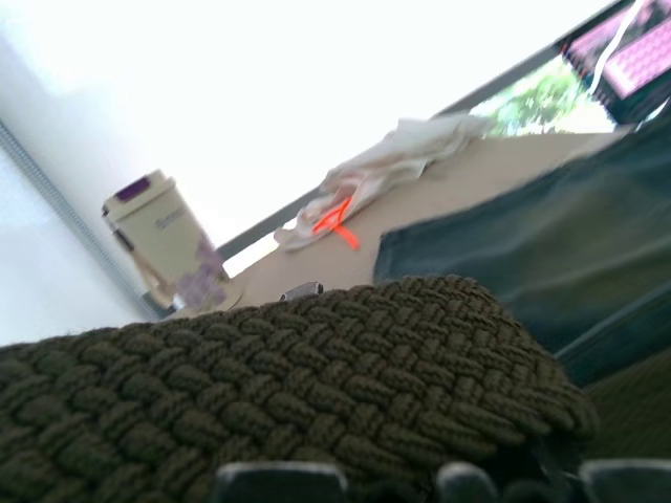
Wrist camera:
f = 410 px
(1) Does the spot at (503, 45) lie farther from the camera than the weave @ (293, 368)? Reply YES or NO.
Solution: YES
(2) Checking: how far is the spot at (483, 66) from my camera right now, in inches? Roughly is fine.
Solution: roughly 36 inches
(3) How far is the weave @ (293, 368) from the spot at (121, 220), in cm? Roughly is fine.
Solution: roughly 45 centimeters
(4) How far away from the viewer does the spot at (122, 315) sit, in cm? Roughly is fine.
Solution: roughly 80 centimeters
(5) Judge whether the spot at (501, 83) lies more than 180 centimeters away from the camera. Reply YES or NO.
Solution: NO
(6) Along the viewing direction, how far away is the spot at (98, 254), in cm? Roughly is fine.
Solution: roughly 77 centimeters
